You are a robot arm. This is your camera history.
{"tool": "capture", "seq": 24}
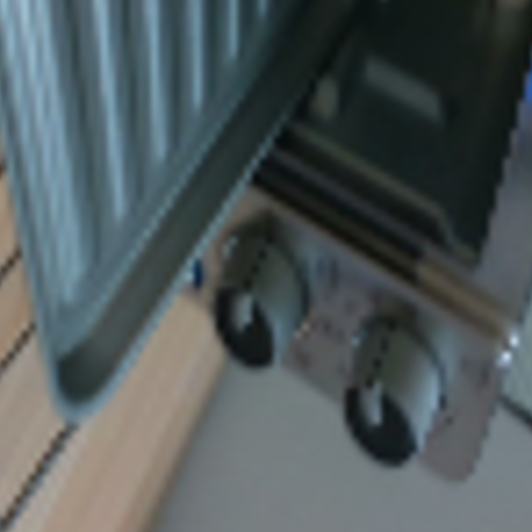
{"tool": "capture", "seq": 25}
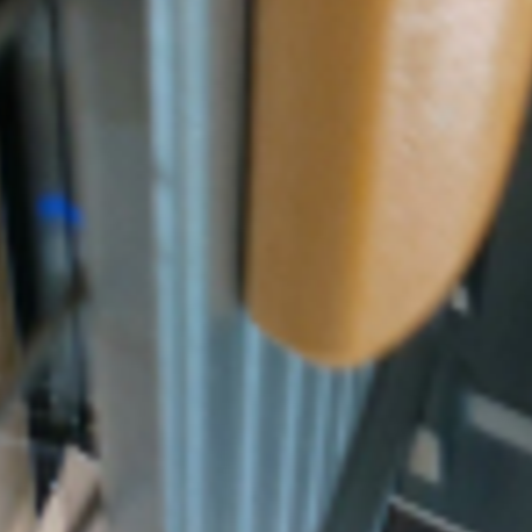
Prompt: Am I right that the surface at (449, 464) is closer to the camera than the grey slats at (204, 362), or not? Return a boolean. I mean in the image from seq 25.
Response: False

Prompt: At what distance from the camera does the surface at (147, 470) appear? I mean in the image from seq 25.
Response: Somewhere near 11.1 cm.

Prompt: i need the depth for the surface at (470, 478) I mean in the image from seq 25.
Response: I'd say 26.7 cm.

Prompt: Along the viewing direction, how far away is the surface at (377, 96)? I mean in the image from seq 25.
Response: Estimated at 10.4 cm.

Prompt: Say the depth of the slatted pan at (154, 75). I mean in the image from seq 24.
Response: It's about 26.5 cm away.

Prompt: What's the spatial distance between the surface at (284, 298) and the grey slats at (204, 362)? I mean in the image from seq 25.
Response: Roughly 1.2 cm.

